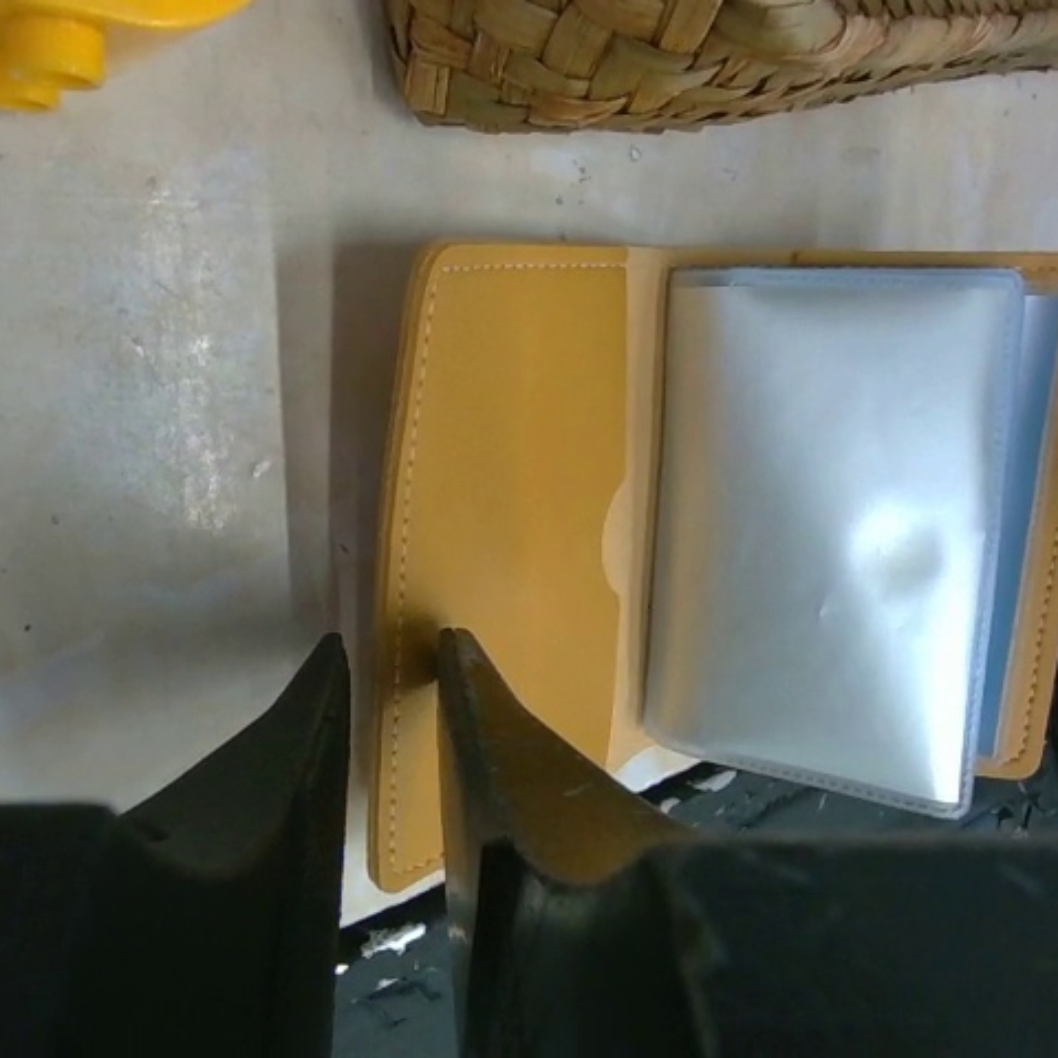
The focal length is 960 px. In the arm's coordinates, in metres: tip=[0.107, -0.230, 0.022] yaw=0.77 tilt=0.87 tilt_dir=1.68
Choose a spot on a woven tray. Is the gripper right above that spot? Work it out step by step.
Woven tray: pixel (510, 65)
Where the gripper would land: (399, 653)
Gap right in the image ~ 0.005 m
Gap up in the image ~ 0.083 m
Image right, in the arm's axes = (cos(yaw), sin(yaw)) = (cos(0.77), sin(0.77)) = (0.718, 0.696)
Image up, in the arm's axes = (-sin(yaw), cos(yaw)) = (-0.696, 0.718)
Move = gap right * image right + gap up * image up = 0.005 * (0.718, 0.696) + 0.083 * (-0.696, 0.718) = (-0.054, 0.063) m
Goal = tip + move = (0.107, -0.230) + (-0.054, 0.063) = (0.053, -0.167) m
Distance to move = sqrt((-0.054)**2 + 0.063**2) = 0.083 m
Lined up (within 0.02 m)? 0.083 >= 0.02, so no
